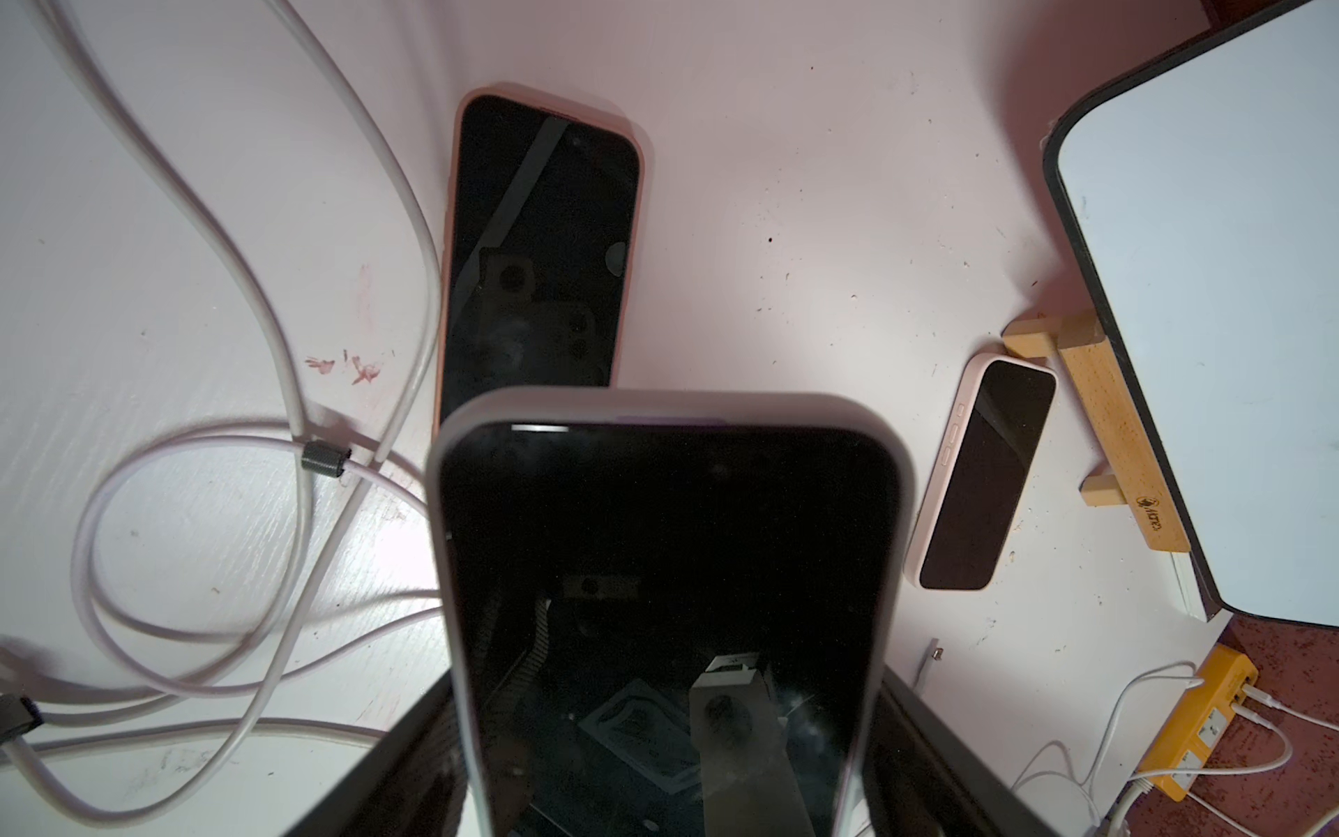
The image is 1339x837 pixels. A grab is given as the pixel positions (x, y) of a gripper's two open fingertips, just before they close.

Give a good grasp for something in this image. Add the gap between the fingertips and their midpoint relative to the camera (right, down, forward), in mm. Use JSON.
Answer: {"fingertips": [[231, 680], [318, 701]], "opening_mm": 35, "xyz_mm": [-171, 114, 206]}

